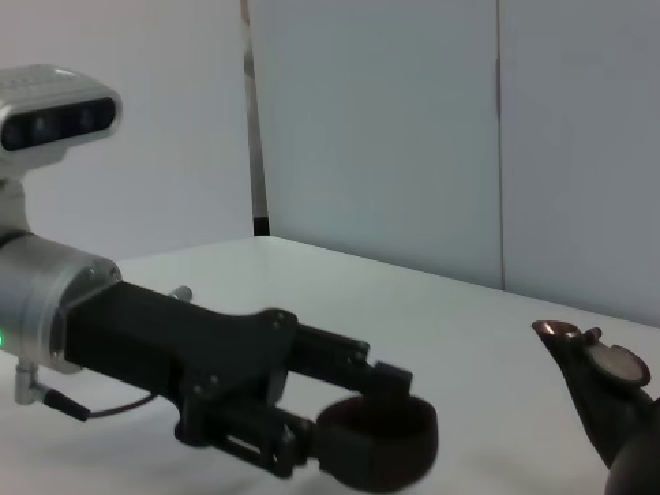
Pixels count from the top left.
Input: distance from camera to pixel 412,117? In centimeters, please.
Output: 80.6
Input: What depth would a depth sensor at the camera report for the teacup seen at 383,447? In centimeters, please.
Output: 32.2
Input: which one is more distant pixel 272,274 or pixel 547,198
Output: pixel 272,274
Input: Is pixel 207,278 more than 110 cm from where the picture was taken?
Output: no
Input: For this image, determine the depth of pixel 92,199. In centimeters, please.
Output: 88.5
